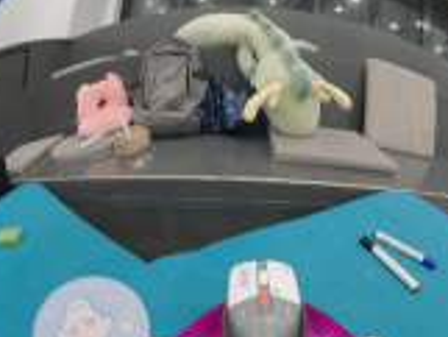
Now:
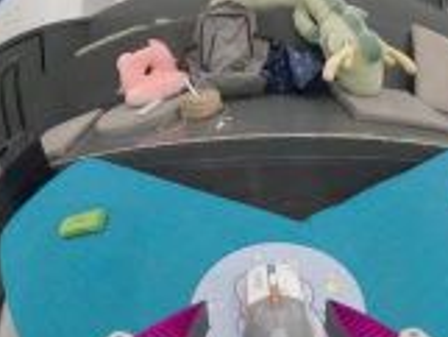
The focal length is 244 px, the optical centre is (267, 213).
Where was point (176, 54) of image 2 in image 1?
[128, 89]
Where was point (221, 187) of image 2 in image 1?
[132, 224]
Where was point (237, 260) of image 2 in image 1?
[77, 286]
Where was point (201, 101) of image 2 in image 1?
[129, 140]
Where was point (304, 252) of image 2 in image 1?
[123, 290]
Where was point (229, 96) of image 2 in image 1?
[164, 134]
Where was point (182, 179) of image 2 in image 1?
[100, 212]
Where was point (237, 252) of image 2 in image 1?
[79, 279]
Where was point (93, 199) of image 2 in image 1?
[23, 218]
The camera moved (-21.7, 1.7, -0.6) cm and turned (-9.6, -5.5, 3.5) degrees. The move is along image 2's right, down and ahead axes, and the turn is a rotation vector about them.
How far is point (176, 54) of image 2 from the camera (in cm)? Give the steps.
In image 1: (128, 89)
Lens distortion: too large to triangulate
Depth ≈ 90.7 cm
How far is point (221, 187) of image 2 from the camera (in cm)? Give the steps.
In image 1: (132, 224)
Lens distortion: too large to triangulate
Depth ≈ 72.3 cm
